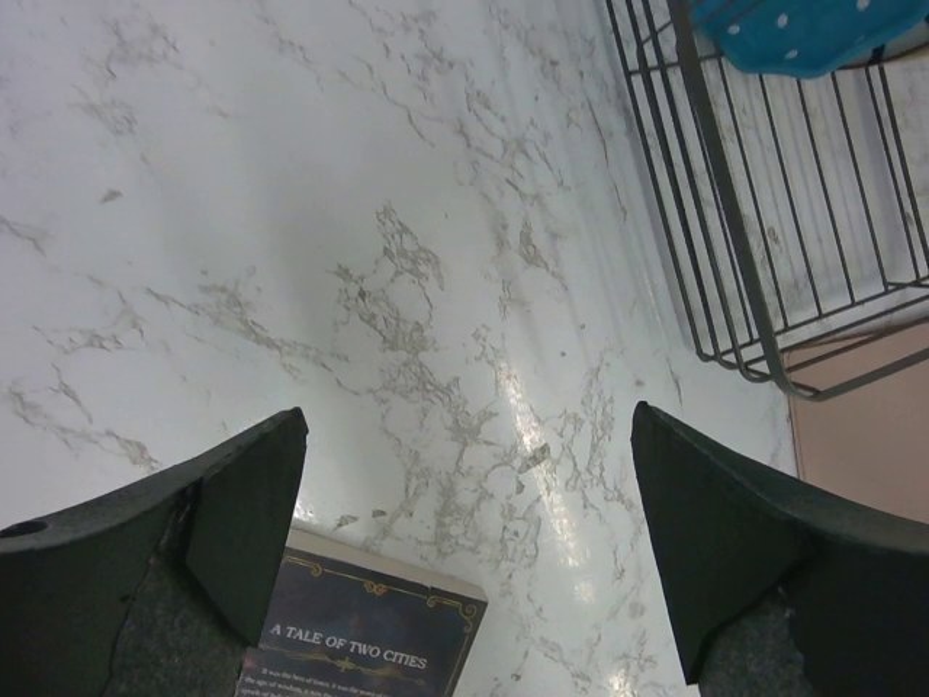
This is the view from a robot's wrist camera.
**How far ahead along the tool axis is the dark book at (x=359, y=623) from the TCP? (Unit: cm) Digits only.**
0.7

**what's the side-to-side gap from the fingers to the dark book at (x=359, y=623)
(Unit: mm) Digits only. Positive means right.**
-65

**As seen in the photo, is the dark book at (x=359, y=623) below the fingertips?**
yes

